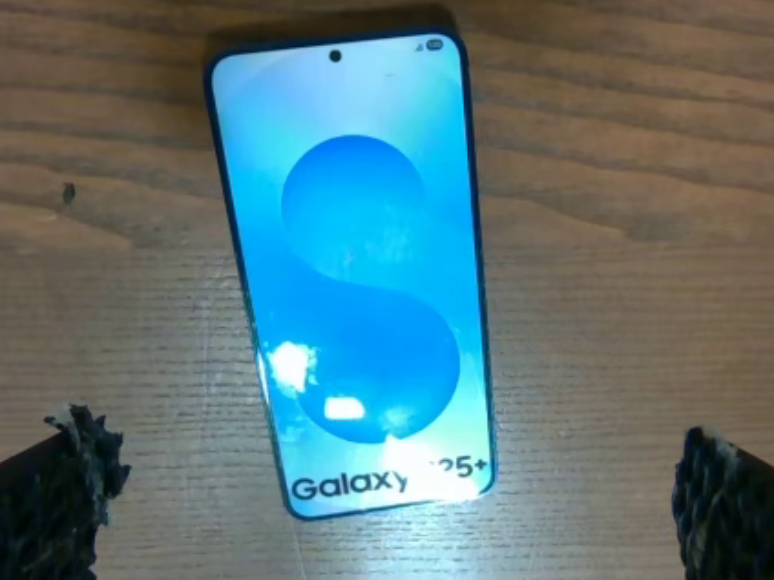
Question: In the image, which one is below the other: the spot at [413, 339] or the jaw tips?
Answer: The jaw tips.

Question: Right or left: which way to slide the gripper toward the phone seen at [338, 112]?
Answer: Left.

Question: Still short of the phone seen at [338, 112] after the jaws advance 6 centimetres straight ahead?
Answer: Yep.

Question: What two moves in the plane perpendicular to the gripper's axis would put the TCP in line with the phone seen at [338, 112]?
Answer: 1.8 centimetres left, 3.5 centimetres up.

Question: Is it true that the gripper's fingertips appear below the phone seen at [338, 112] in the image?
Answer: Yep.

